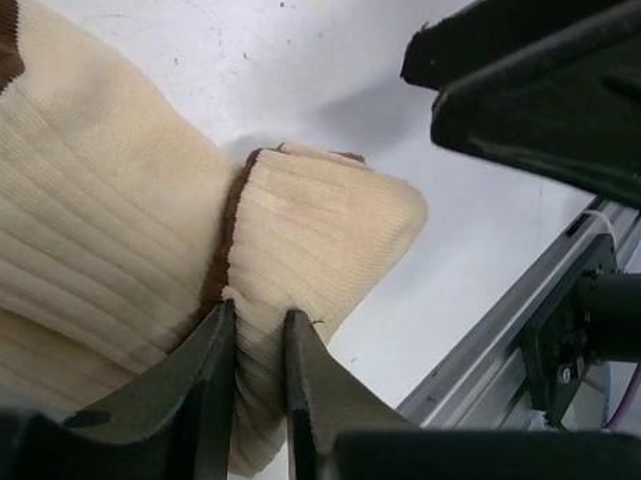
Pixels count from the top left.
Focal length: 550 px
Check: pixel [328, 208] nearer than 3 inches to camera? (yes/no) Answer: no
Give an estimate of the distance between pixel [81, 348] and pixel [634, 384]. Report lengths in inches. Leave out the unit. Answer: 21
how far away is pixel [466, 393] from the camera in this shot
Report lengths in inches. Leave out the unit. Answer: 11
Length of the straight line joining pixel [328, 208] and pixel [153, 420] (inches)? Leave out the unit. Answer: 4
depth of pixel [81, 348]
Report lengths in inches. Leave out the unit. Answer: 5
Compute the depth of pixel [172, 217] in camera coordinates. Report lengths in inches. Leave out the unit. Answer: 6
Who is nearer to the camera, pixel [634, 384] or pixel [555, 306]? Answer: pixel [555, 306]
